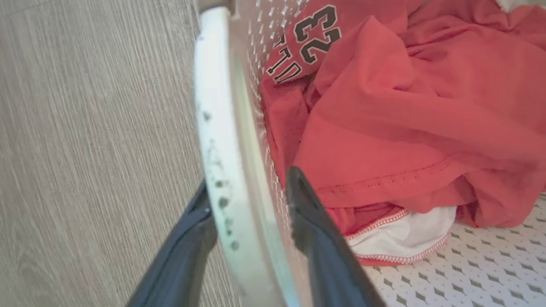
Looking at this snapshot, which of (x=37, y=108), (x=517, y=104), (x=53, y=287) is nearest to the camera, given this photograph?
(x=517, y=104)

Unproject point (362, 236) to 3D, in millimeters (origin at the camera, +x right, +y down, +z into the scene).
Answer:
(60, 56, 174)

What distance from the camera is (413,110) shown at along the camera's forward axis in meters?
0.134

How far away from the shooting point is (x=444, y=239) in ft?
0.626

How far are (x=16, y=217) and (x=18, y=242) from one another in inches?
1.01

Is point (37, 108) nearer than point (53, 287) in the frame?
Yes

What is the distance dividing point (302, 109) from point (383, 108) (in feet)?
0.183

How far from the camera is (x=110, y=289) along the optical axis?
0.782 feet

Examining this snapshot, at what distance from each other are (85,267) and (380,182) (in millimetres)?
274

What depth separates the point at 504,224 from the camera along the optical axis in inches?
7.46

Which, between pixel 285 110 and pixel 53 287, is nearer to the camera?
pixel 285 110

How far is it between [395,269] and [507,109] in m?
0.132

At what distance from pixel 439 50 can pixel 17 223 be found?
0.386m

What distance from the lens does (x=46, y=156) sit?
8.56 inches

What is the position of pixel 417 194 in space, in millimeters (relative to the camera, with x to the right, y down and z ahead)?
(89, 25, 161)

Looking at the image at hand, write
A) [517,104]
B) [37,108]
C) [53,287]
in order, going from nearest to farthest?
[517,104]
[37,108]
[53,287]

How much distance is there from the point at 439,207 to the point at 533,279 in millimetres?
68

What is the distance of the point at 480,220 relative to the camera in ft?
0.622

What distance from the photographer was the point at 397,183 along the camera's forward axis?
0.532 ft

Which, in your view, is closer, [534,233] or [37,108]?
[534,233]

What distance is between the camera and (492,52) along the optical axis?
17.1 cm

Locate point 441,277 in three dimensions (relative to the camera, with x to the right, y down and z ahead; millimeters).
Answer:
(112, 83, 172)

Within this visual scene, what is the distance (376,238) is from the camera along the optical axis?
0.176 m
